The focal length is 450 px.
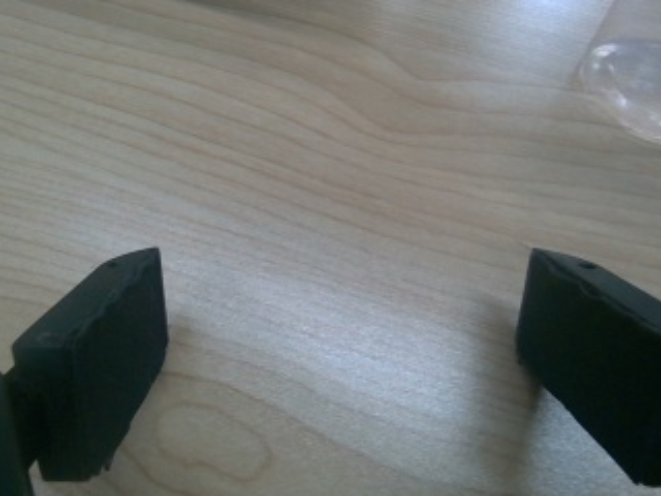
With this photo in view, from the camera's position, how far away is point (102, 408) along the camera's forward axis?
2.46 inches

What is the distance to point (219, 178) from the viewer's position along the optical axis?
0.404 feet

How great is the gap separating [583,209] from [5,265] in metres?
0.151

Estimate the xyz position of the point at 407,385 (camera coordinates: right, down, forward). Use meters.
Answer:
(0.017, 0.030, 0.099)

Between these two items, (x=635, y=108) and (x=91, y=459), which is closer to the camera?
(x=91, y=459)

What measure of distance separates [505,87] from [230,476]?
135 millimetres

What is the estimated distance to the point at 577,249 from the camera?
11.8 centimetres

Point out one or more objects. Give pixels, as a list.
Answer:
- small clear dome-shaped lid (659, 91)

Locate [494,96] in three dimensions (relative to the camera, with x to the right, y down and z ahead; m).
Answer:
(0.051, -0.047, 0.143)

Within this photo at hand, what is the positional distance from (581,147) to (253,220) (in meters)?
0.097

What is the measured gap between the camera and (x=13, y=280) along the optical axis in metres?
0.106

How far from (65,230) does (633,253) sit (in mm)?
146

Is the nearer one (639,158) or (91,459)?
(91,459)

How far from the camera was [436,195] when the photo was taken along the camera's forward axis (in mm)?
124

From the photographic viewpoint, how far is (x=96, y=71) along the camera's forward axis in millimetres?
141

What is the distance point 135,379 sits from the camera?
7.4 centimetres

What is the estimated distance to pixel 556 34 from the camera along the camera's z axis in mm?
159
